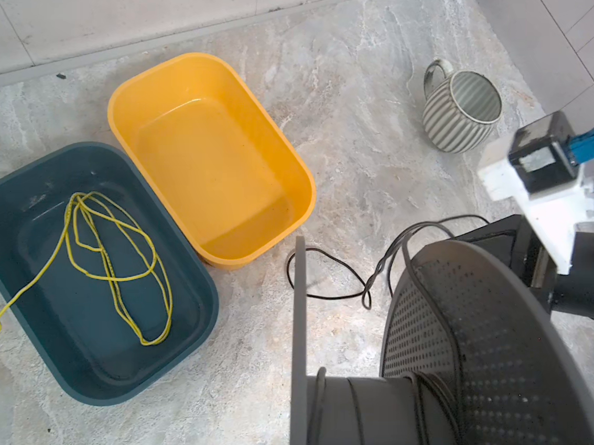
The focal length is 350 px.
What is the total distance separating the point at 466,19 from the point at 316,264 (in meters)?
0.539

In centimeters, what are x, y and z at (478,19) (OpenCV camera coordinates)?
(33.3, -34.4, 70.7)

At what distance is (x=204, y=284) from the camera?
0.375m

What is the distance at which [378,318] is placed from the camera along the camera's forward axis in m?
0.457

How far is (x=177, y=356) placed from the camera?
344 millimetres

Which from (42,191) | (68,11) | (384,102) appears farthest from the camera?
(384,102)

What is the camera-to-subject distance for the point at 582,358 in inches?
19.96

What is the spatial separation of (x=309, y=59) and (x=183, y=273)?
14.58 inches

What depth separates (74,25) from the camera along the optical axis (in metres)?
0.486

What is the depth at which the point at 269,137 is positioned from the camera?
0.462 metres

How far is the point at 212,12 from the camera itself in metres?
0.574

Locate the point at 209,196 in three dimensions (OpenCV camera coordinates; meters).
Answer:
(-0.114, -0.029, 0.461)

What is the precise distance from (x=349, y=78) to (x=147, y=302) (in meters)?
0.435

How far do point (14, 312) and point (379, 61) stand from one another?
0.592m

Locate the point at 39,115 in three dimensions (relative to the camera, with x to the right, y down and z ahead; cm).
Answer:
(-32.4, -12.3, 45.4)

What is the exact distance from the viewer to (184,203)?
0.449 metres

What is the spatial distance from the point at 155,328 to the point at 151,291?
0.040m

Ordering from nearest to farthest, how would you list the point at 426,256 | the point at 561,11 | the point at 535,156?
the point at 426,256, the point at 535,156, the point at 561,11

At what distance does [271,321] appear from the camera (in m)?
0.424

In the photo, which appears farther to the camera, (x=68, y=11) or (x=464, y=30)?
(x=464, y=30)

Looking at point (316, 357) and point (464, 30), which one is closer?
point (316, 357)

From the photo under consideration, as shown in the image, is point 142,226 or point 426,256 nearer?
point 426,256

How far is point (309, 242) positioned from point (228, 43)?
0.310m
